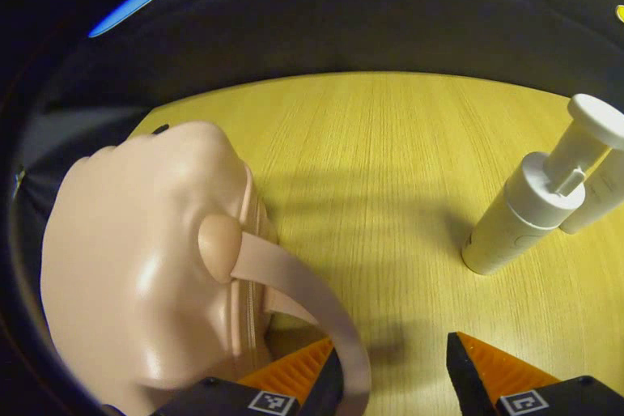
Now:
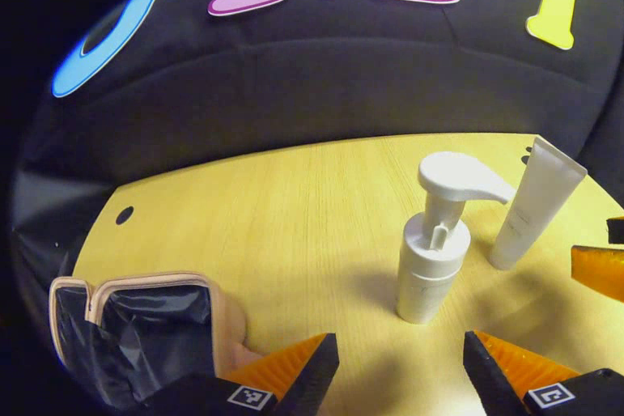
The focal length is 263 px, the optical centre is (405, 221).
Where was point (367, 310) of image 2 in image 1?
[429, 249]
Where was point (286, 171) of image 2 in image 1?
[347, 95]
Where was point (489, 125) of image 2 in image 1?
[562, 88]
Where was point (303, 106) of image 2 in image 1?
[377, 32]
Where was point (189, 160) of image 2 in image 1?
[237, 80]
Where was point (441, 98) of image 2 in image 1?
[522, 50]
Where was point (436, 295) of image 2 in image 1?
[524, 246]
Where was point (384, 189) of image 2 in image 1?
[456, 127]
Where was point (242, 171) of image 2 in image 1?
[297, 92]
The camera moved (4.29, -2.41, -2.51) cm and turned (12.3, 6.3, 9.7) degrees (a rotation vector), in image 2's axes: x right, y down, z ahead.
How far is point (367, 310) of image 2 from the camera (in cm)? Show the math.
Match in image 1: (429, 249)
Lens distortion: too large to triangulate
Estimated depth ≈ 25.1 cm
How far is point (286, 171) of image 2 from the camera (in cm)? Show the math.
Match in image 1: (347, 95)
Lens distortion: too large to triangulate
Estimated depth ≈ 40.3 cm
